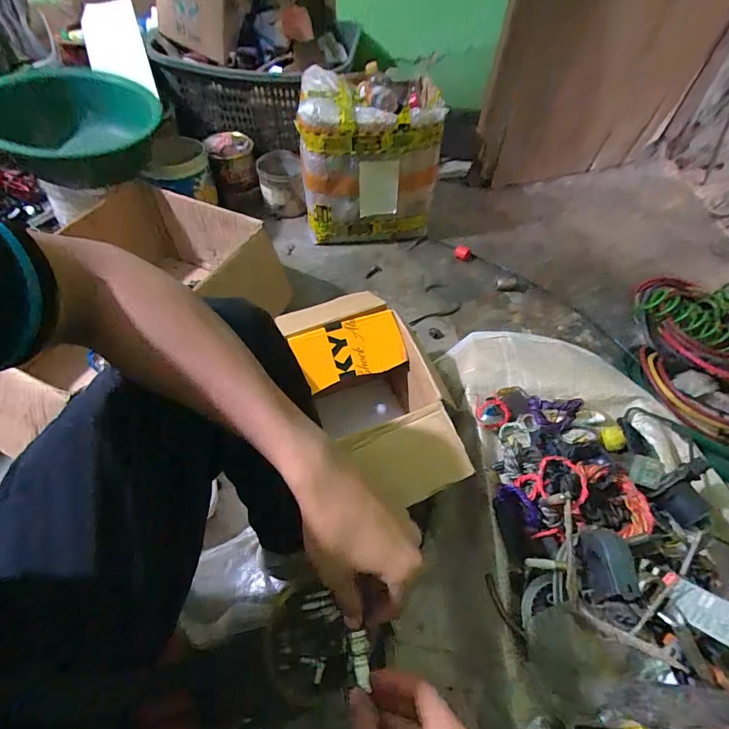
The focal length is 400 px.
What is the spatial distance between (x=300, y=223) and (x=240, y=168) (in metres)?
0.231

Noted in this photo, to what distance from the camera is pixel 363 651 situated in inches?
11.96

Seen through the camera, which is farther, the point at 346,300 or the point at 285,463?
the point at 346,300

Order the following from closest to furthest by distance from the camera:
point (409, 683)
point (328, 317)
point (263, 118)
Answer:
point (409, 683), point (328, 317), point (263, 118)

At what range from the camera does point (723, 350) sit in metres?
0.892

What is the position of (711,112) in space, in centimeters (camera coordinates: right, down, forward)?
(116.6, -84.5, 135.7)

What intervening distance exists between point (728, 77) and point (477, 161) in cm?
84.3

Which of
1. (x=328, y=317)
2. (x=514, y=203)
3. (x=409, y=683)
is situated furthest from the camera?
(x=514, y=203)

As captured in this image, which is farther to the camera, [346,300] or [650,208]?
[650,208]

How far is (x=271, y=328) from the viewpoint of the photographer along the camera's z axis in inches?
16.44

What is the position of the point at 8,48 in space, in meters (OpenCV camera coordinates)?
(-1.083, -0.962, 1.231)

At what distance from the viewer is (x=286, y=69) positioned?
1.148 metres

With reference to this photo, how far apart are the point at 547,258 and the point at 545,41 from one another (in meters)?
0.543

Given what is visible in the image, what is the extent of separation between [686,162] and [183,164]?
1742mm

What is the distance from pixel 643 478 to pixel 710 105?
146.7cm

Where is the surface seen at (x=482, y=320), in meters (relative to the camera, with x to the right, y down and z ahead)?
(0.297, -0.110, 1.018)

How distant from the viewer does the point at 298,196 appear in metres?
1.147

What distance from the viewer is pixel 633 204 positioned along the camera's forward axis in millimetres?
1299

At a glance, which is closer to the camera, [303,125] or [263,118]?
[303,125]

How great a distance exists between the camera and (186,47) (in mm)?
1240

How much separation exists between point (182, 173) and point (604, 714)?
1.258 meters

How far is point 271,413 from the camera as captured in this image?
0.922ft

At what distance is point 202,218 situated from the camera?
94.9 cm
